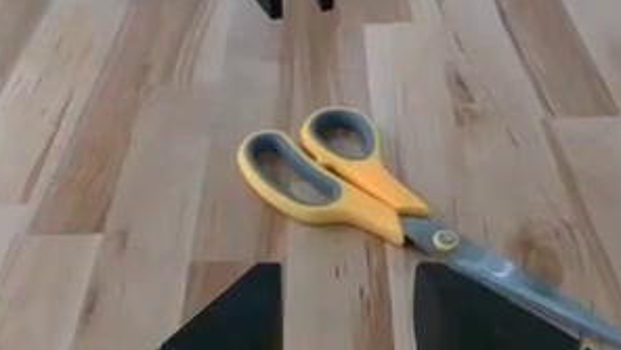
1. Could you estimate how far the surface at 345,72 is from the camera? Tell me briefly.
405 mm.
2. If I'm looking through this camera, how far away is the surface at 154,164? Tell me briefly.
Estimated at 356 mm.
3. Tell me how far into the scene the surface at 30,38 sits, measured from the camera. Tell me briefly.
Maybe 453 mm.
